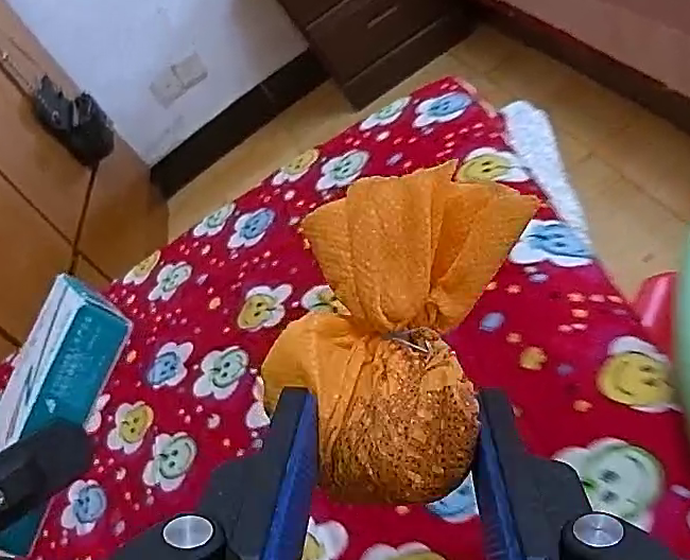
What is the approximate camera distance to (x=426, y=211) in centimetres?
12.2

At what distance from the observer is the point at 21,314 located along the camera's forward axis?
0.99 meters

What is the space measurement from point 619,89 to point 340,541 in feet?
3.74

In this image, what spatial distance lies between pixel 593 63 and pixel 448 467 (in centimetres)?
123.2

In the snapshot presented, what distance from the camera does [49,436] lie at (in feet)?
0.57

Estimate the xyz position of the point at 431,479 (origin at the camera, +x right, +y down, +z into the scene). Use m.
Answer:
(0.015, 0.035, 0.110)

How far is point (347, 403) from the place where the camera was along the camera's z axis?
0.12 meters

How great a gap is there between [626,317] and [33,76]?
1.72 meters

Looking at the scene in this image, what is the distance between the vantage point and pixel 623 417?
193mm

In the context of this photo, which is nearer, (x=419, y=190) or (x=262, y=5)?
(x=419, y=190)

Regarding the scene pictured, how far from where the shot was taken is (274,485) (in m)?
0.09

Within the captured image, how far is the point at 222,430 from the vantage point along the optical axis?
0.32 metres

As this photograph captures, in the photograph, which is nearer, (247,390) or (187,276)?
(247,390)

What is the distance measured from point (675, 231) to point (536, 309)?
0.78 meters

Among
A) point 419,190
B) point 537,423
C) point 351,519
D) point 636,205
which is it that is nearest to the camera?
point 419,190

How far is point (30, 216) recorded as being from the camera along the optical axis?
1.19 metres

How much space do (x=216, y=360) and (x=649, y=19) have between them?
80.5cm

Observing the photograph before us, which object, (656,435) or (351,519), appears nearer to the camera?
(656,435)

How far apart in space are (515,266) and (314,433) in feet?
0.58

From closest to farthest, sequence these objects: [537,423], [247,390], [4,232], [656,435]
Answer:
1. [656,435]
2. [537,423]
3. [247,390]
4. [4,232]

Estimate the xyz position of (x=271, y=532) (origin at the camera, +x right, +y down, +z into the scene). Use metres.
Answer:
(-0.010, 0.033, 0.080)

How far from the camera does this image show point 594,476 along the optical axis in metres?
0.18

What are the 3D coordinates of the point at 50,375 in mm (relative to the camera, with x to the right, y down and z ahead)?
(-88, 29, 181)
